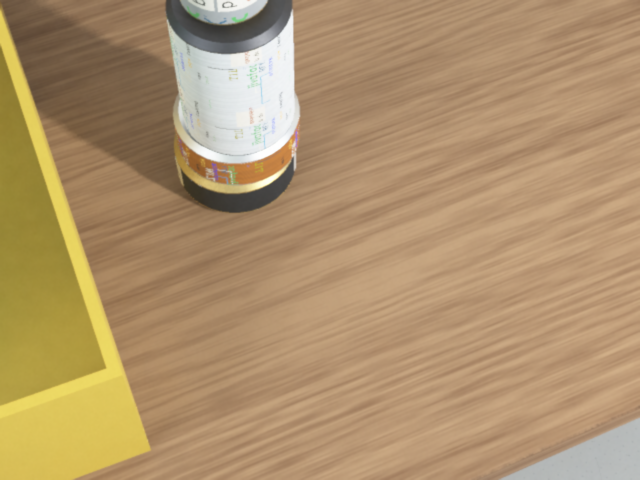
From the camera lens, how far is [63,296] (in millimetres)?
725

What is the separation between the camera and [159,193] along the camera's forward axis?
770 millimetres

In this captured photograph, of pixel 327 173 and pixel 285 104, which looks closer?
pixel 285 104

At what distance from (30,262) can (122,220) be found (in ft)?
0.23

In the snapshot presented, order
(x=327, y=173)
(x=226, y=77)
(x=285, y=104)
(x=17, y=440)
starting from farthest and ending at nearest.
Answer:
1. (x=327, y=173)
2. (x=285, y=104)
3. (x=226, y=77)
4. (x=17, y=440)

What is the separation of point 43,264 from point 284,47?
23.6 cm

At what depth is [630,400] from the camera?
0.69 m

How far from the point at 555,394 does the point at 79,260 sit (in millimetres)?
314

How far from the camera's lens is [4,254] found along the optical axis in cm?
74.0

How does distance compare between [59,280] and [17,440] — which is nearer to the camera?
[17,440]

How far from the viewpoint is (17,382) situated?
2.275 feet

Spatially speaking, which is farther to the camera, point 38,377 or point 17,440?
point 38,377

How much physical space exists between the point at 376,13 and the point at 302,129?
0.13m

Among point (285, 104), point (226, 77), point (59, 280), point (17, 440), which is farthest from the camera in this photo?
point (59, 280)

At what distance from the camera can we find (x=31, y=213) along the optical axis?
0.76 meters

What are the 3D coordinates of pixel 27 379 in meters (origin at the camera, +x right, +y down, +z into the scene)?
(-0.188, 0.090, 0.694)

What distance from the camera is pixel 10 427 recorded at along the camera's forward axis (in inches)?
22.50

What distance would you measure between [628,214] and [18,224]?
43.0 centimetres

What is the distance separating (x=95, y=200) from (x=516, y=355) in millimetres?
313

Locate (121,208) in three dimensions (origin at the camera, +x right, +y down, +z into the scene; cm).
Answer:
(-14.1, -2.2, 76.4)

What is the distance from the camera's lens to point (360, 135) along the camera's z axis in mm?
797

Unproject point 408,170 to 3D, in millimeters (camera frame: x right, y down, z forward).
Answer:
(64, -50, 782)

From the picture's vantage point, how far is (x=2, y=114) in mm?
800
